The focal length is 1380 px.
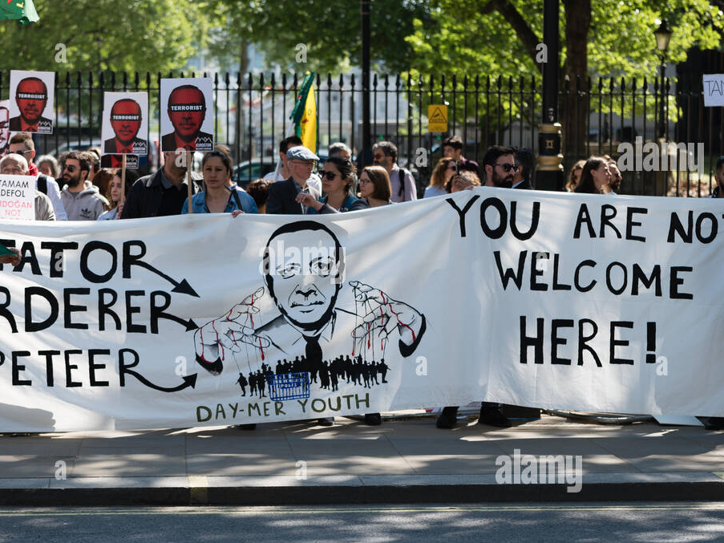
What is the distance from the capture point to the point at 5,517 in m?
7.15

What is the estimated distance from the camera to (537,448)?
8.86 meters

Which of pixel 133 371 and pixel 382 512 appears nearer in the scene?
pixel 382 512

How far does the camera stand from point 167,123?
10.4m

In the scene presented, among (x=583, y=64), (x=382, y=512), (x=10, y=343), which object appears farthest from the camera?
(x=583, y=64)

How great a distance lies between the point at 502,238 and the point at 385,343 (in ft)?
3.56

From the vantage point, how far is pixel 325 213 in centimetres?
959

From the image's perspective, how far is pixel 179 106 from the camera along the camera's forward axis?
1005cm

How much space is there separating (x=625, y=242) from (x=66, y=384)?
397 cm

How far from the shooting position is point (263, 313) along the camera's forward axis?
9.38 metres

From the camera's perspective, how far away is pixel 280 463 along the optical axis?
27.0 ft

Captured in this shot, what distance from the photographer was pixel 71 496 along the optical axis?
7.48 meters

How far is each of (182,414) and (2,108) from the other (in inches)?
231

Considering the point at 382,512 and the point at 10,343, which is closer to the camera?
the point at 382,512

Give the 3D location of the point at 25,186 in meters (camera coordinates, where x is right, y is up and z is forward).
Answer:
(-2.67, 0.67, 10.82)

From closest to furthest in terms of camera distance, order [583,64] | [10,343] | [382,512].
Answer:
[382,512], [10,343], [583,64]

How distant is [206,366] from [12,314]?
52.8 inches

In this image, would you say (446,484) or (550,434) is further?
(550,434)

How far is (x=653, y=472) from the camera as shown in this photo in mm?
8122

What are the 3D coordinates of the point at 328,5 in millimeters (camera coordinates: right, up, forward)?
(-910, 7157, 37180)

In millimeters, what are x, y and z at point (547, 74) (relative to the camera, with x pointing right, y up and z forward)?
(1569, 1666, 11803)

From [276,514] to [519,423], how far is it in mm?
3100

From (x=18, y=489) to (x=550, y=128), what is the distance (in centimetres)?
591
